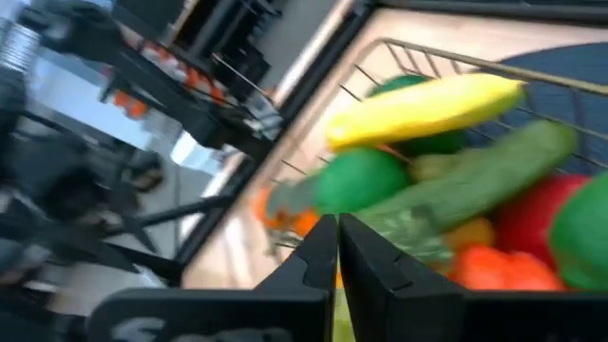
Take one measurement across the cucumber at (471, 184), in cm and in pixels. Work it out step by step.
Real size: about 3.3 cm
Edges: (461, 164), (485, 212)
Apparent size = sqrt((485 - 461)^2 + (212 - 164)^2) = 54 px
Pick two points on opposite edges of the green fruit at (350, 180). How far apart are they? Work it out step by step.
Real size: about 6.6 cm
Edges: (316, 194), (399, 161)
Apparent size = sqrt((399 - 316)^2 + (194 - 161)^2) = 89 px
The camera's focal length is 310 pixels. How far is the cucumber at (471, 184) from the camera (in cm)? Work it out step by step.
Distance from the camera = focal length * real size / apparent size = 310 * 3.3 / 54 = 18.9 cm
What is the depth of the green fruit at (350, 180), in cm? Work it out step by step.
Distance from the camera = focal length * real size / apparent size = 310 * 6.6 / 89 = 23.0 cm
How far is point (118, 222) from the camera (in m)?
0.326
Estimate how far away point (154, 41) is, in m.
3.675
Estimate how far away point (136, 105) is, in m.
2.386
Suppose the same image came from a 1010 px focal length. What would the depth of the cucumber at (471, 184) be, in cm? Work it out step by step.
Distance from the camera = focal length * real size / apparent size = 1010 * 3.3 / 54 = 61.7 cm
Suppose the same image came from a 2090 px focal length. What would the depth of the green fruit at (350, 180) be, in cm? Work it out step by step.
Distance from the camera = focal length * real size / apparent size = 2090 * 6.6 / 89 = 155.0 cm
